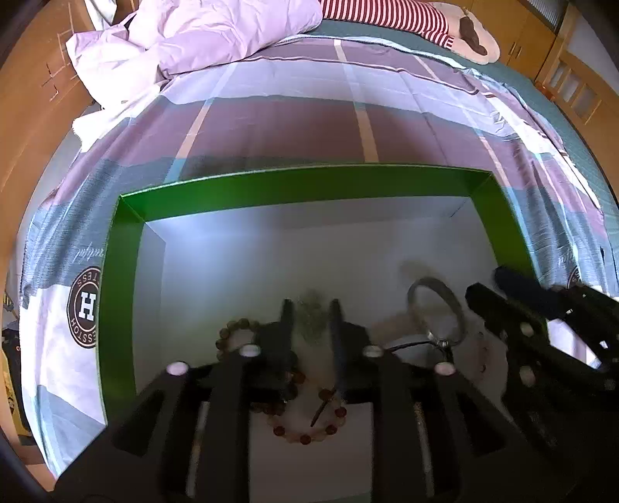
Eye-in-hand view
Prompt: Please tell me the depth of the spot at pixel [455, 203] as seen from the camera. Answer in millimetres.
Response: I'd estimate 178mm.

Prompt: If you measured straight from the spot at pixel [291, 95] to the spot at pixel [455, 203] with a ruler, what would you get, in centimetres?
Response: About 24.6cm apart.

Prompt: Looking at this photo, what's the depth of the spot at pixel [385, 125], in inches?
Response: Roughly 10.1in.

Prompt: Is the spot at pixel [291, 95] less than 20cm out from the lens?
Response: no

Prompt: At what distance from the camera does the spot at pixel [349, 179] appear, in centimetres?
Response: Maybe 14.0cm.

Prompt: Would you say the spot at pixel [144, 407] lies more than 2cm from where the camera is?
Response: yes

